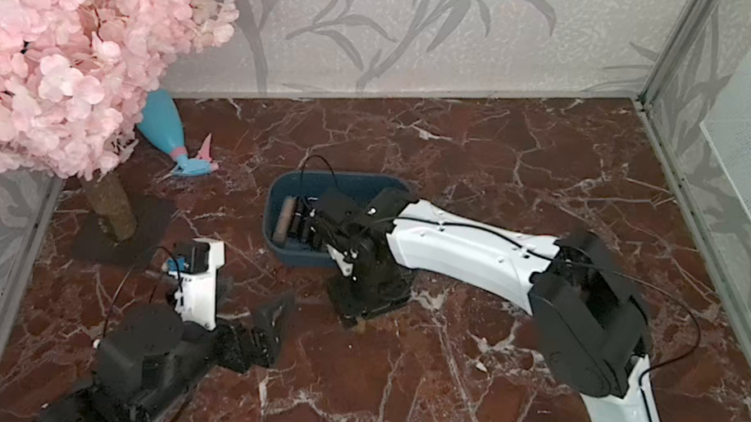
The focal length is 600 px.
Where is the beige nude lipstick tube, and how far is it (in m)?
(281, 235), 1.010 m
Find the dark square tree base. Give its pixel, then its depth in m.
(93, 242), 1.008 m
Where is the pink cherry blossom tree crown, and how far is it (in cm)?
(17, 38), 59.9 cm
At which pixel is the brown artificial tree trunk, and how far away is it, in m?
(106, 197), 0.921 m
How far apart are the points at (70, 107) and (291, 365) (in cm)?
51.9
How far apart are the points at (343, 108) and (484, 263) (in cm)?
68.1
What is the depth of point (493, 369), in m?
0.882
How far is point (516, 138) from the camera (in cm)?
117.3
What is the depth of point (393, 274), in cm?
76.3
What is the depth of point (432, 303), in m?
0.951
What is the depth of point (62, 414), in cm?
53.0
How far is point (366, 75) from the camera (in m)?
1.239
